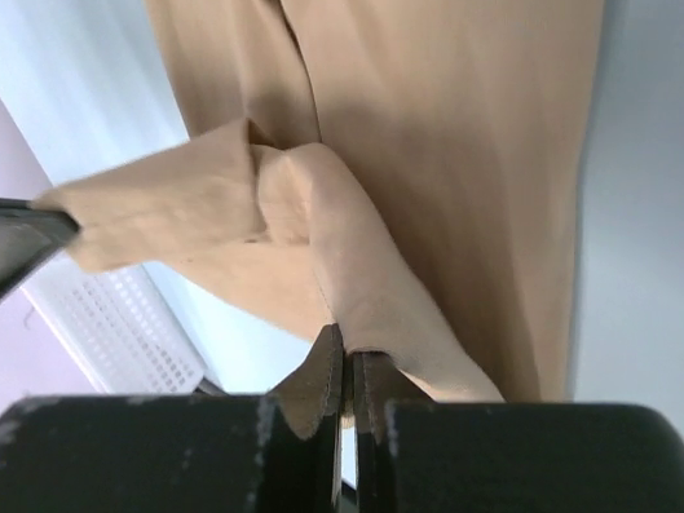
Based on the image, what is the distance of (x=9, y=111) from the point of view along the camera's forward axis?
652mm

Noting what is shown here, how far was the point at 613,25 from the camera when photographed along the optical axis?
13.3 cm

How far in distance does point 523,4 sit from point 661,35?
0.123 ft

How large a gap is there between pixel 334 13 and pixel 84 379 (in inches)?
34.57

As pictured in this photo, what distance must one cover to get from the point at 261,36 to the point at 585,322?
0.180 m

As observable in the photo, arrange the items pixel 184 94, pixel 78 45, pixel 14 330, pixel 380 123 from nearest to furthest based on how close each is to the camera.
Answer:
1. pixel 380 123
2. pixel 184 94
3. pixel 78 45
4. pixel 14 330

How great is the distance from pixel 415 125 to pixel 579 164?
6.0 centimetres

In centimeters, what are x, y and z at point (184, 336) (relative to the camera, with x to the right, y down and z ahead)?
(-19.6, 9.6, 61.0)

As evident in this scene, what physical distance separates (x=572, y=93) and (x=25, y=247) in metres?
0.249

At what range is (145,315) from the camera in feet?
1.898

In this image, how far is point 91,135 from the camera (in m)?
0.475

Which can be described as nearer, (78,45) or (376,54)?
(376,54)

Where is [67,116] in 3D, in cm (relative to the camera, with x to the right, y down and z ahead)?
(-27.6, -14.0, 49.4)

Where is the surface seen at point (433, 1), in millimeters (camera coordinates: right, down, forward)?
(29, -82, 157)

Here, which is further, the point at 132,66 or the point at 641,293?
the point at 132,66

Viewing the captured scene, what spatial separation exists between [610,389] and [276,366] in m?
0.323

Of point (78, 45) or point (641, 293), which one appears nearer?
point (641, 293)

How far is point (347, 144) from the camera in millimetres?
212

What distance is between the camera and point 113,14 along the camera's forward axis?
1.036ft

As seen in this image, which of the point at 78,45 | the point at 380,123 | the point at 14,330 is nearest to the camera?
the point at 380,123

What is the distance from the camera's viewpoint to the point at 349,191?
18.8 cm

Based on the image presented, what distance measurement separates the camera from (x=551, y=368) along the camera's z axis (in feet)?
0.695

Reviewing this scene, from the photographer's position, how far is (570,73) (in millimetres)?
142
